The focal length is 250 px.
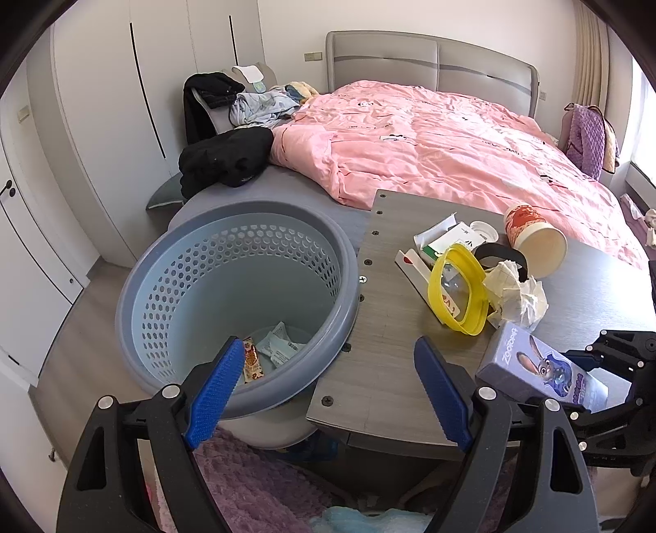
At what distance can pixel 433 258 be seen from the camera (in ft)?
0.728

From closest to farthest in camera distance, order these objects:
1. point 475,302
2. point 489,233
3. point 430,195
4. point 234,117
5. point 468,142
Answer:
point 475,302
point 489,233
point 430,195
point 468,142
point 234,117

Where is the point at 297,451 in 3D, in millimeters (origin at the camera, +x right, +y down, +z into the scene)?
(-75, 398, 488)

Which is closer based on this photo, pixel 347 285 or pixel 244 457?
pixel 347 285

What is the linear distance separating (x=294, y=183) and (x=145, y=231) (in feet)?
3.630

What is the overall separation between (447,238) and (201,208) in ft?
2.131

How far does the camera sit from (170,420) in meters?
0.055

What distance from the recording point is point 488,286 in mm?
185

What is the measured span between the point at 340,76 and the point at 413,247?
7.173ft

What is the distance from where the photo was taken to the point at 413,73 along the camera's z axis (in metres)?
1.436

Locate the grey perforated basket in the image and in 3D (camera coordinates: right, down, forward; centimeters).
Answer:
[197, 267], at (-19.2, -1.9, 33.0)

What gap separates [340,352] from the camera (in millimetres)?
197

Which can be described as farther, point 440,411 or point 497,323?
point 497,323

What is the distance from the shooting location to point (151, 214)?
1174 mm

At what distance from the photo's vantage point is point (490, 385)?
0.161 meters

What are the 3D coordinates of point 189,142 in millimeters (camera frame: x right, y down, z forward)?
(-868, -851, 1222)

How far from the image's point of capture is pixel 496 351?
0.499 feet

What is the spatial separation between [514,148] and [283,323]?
4.026 ft
